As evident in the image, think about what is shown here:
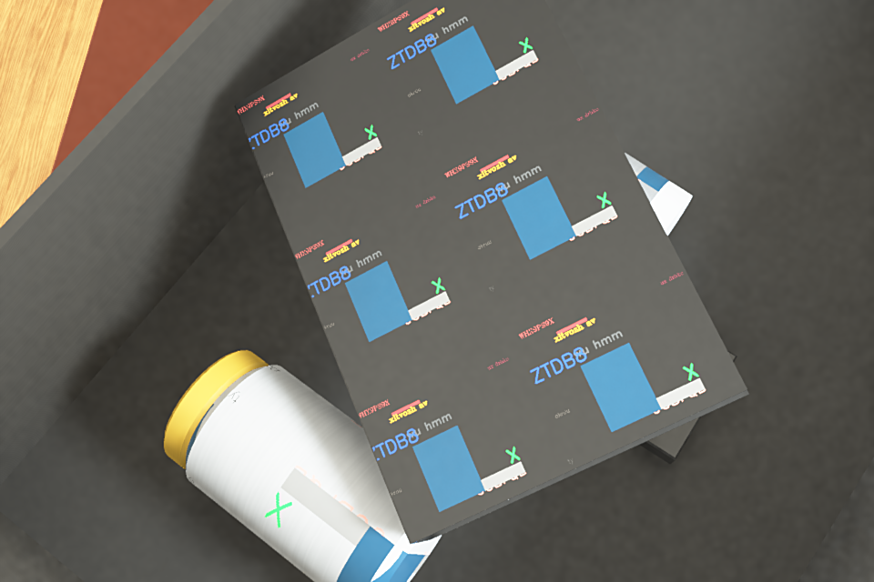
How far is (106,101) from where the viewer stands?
0.659 meters

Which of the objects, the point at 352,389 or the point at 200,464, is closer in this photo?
the point at 352,389

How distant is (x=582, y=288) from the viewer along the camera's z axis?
44.1 cm

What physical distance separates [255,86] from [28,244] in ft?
0.507

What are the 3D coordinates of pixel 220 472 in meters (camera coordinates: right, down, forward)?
(-0.104, 0.087, 0.493)

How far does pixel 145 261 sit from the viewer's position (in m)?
0.566

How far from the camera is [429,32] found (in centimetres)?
48.4

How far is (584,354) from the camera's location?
1.432 ft

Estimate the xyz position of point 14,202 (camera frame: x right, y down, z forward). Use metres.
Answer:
(-0.669, -0.140, 1.627)

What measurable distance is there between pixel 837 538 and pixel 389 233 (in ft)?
0.951

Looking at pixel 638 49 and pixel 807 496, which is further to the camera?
pixel 638 49

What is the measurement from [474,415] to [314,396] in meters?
0.105

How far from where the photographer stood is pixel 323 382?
59.6 centimetres

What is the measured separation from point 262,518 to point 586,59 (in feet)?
1.177

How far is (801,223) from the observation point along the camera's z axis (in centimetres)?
62.5

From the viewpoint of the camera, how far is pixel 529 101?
1.517ft

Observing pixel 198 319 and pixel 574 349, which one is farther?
pixel 198 319
